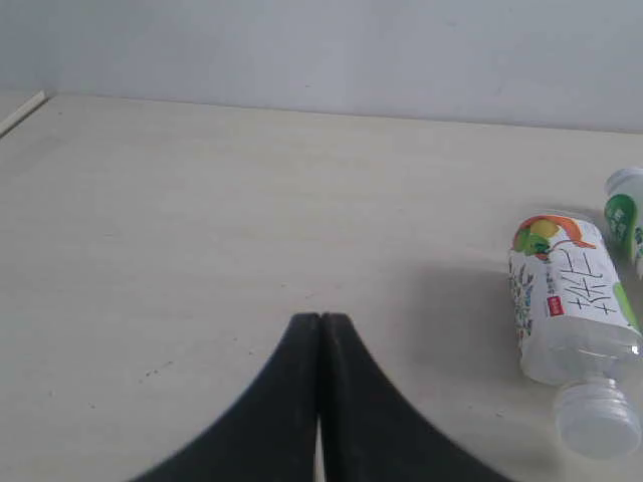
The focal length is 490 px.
Operator: How much further along its pointing direction must the tool tip go to reach the level of the white bottle at (579, 335)? Answer in mm.
Robot: 143 mm
Operator: What's the left-right separation from the fingertips to the white bottle at (579, 335)? Answer in mm.
Robot: right by 147 mm
